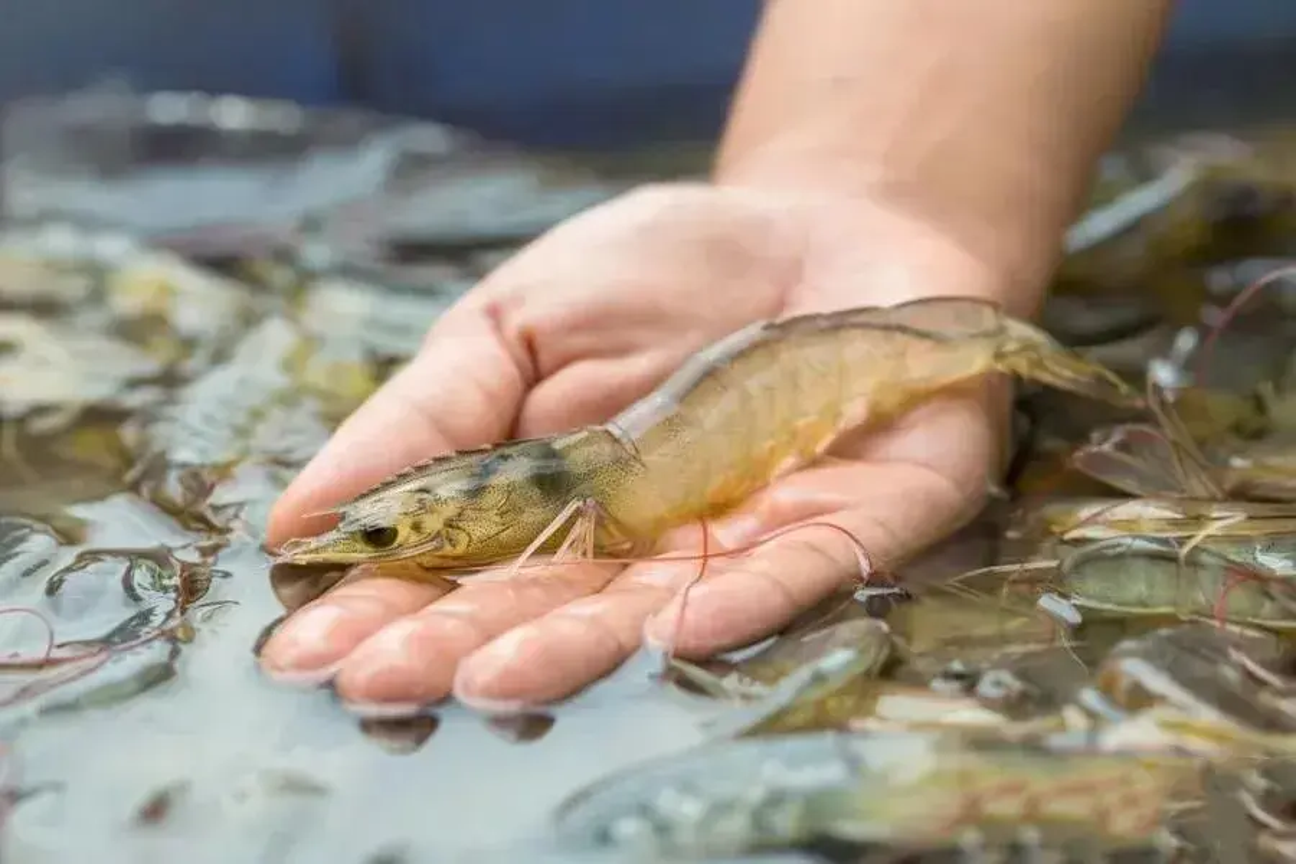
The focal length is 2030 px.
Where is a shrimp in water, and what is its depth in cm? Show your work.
Position in the image: (693, 442)
Edge pixels: (290, 563), (1044, 333)
Apparent size = sqrt((1044 - 290)^2 + (563 - 333)^2) = 788 px
Actual size ≈ 14.5 cm
Depth = focal length * actual size / apparent size = 2030 * 14.5 / 788 = 37.4 cm
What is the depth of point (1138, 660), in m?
0.318
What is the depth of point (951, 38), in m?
0.474
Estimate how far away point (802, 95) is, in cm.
49.5
